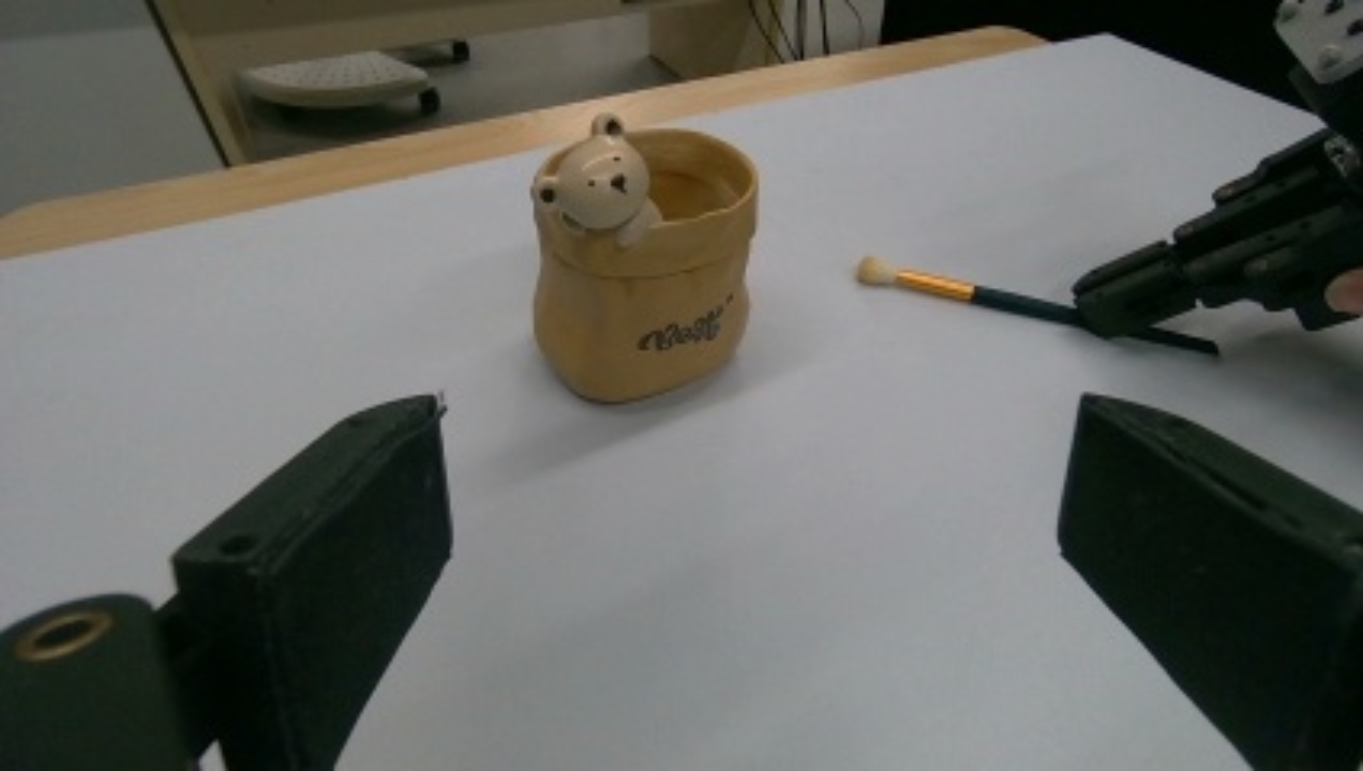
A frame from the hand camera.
Input: Which side of the brush at pixel column 879, row 274 is the midpoint between the brush at pixel column 879, row 274 and the tan sack-shaped cup at pixel column 609, row 300, right or left?
Output: Left
Input: A gripper sweeps horizontally across the image from the left edge to the right edge. Which does it pass first, the tan sack-shaped cup at pixel column 609, row 300 or the brush at pixel column 879, row 274?
Output: The tan sack-shaped cup
